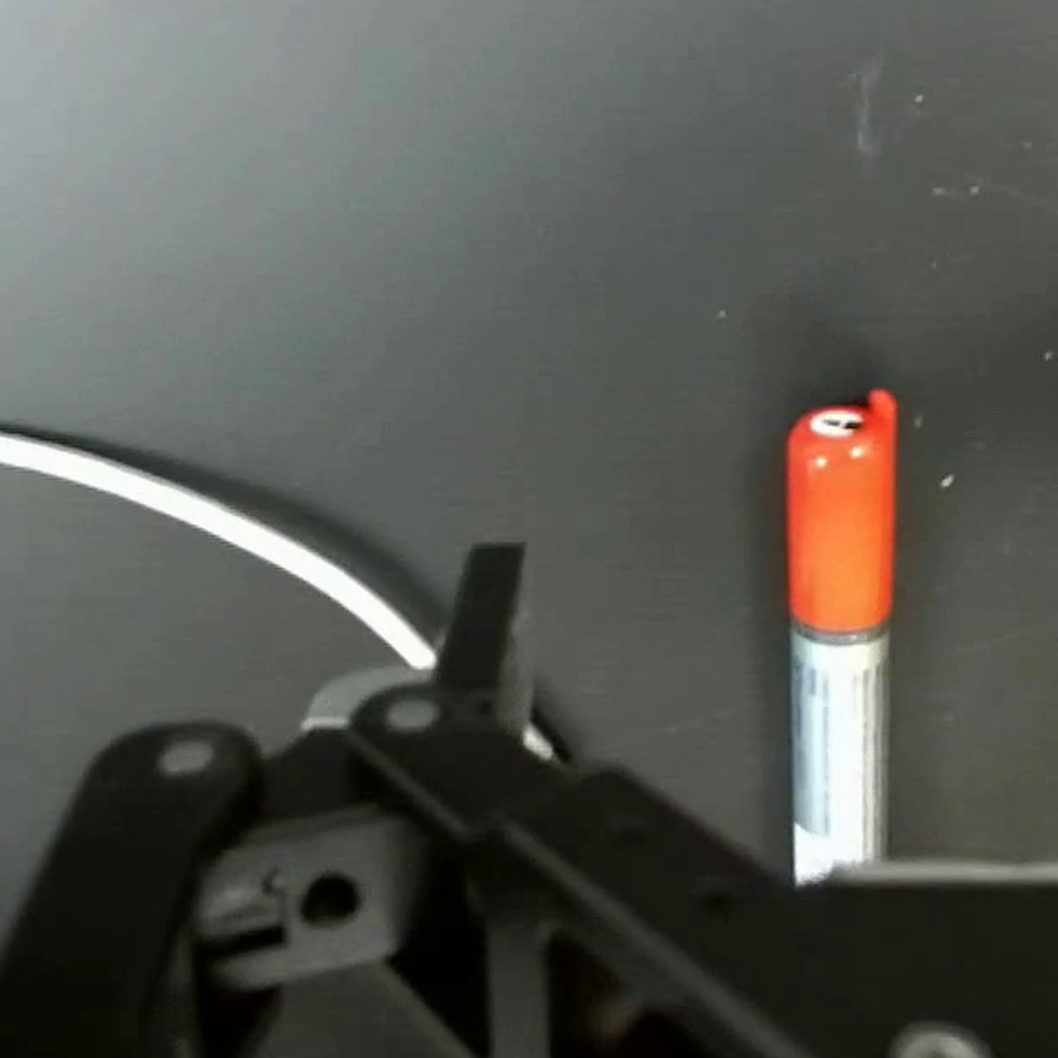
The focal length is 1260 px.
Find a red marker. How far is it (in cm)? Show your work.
Location: (843, 434)
Endpoints: (792, 635), (886, 635)
Span in the image = 886 - 792 = 94 px
Actual span: about 1.7 cm
Depth = focal length * actual span / span in the image = 1260 * 1.7 / 94 = 22.8 cm
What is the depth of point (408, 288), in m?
0.216
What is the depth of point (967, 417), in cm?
22.0
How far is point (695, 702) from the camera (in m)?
0.252
